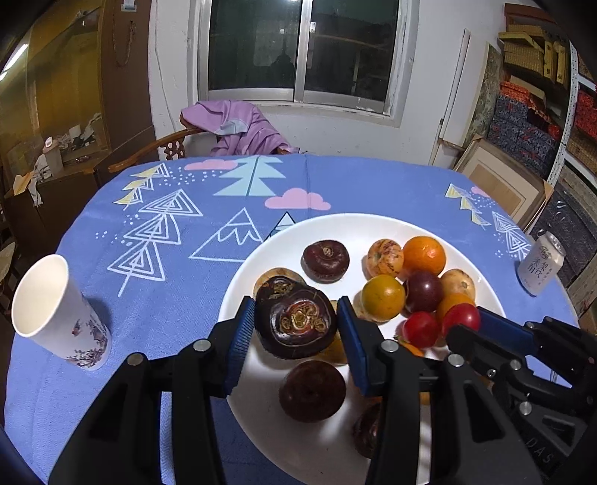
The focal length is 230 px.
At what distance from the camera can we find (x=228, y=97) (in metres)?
1.061

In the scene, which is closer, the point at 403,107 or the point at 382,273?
the point at 382,273

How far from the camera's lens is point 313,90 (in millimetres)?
1062

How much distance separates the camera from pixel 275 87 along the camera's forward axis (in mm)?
1055

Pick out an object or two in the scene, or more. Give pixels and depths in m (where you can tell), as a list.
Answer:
- purple garment [238,127]: 0.791 m
- white plate [328,227]: 0.230 m
- paper cup [56,309]
- dark purple mangosteen [294,322]: 0.106 m

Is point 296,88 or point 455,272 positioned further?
point 296,88

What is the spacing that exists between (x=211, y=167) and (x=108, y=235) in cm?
20.7

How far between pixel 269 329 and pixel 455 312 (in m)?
0.108

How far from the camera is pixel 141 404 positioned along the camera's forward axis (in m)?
0.045

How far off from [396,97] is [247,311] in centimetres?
144.5

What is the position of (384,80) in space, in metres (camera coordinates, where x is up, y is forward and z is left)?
(0.968, 1.006, -0.519)

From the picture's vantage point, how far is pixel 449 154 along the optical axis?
117.0 cm

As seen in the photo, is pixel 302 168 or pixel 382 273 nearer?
pixel 382 273

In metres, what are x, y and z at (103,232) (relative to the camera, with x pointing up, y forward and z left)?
(0.019, 0.238, 0.267)

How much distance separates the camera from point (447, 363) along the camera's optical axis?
62 mm

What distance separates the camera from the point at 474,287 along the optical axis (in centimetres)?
17.4

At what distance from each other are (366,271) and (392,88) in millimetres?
1333

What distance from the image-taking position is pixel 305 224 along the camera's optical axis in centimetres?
22.2
